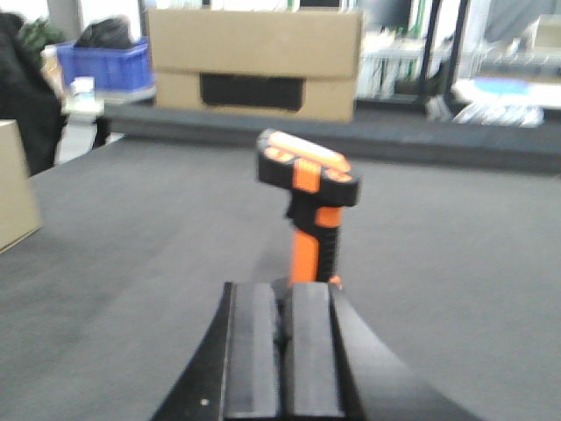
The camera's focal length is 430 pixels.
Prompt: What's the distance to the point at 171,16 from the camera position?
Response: The camera is 100.9 centimeters from the point at 171,16.

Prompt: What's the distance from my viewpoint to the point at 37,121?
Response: That's 115.3 centimeters.

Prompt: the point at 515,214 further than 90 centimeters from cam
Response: No.

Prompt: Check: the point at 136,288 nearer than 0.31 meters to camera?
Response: No.

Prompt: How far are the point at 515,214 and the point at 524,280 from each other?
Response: Just about 20.7 centimeters.

